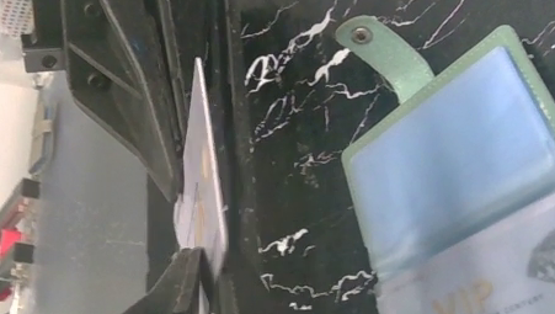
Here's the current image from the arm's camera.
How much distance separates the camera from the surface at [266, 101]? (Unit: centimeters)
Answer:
Roughly 37.7 centimeters.
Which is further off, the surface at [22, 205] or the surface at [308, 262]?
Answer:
The surface at [22, 205], I'd say.
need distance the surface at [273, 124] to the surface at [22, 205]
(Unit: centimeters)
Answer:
They're about 63.3 centimeters apart.
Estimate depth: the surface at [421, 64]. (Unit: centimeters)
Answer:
It's roughly 27.4 centimeters from the lens.
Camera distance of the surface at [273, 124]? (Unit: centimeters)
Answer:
About 36.4 centimeters.
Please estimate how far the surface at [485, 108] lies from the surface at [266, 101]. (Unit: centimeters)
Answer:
About 17.3 centimeters.
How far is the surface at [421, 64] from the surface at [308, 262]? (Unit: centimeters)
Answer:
12.2 centimeters or so.
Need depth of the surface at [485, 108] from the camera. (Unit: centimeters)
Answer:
Estimated at 23.3 centimeters.
